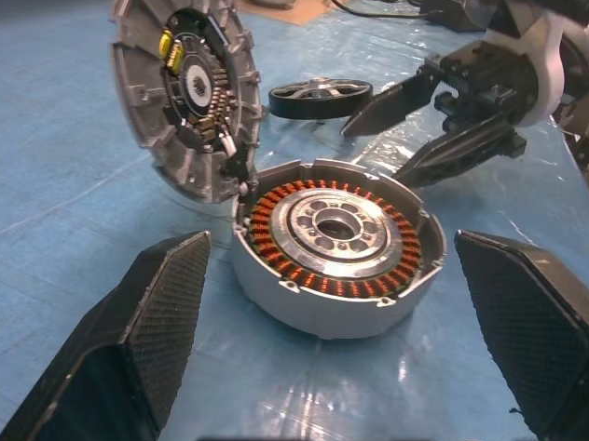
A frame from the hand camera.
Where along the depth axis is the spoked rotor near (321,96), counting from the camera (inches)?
10.6 in

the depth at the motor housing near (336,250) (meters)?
0.145 m

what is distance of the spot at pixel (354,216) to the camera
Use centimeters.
16.4 cm

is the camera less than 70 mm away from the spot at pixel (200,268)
no

